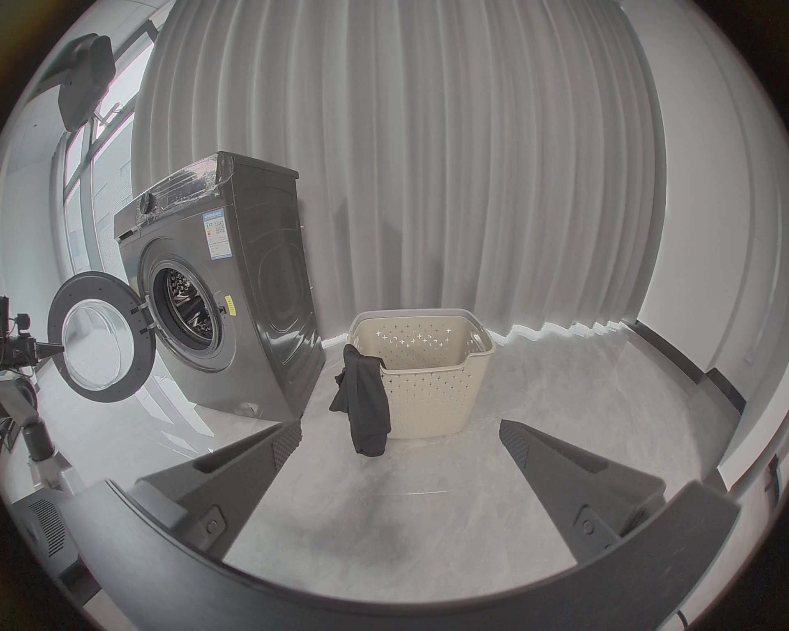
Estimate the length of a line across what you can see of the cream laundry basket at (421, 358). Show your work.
Actual size: about 41.8 cm
Endpoints: (420, 309), (424, 437)
Size in the image = sqrt((424 - 420)^2 + (437 - 309)^2) = 128 px
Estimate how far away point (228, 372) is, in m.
0.561
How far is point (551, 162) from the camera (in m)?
0.733
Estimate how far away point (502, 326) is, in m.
1.111
